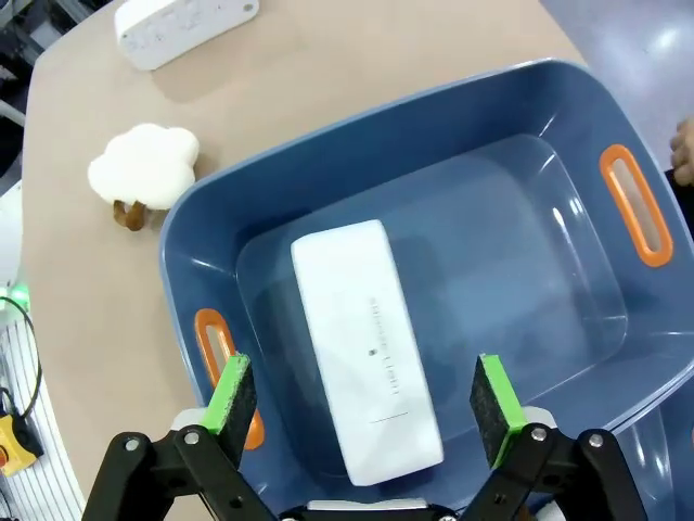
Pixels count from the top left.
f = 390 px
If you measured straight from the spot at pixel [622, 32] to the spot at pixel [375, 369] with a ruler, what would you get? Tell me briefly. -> I get 1936 millimetres.
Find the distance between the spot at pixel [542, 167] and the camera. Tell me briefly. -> Depth: 263 millimetres.
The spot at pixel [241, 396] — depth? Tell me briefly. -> I'd estimate 123 millimetres.
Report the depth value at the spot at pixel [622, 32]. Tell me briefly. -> Around 1211 millimetres.
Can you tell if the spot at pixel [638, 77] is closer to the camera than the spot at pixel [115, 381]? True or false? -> False
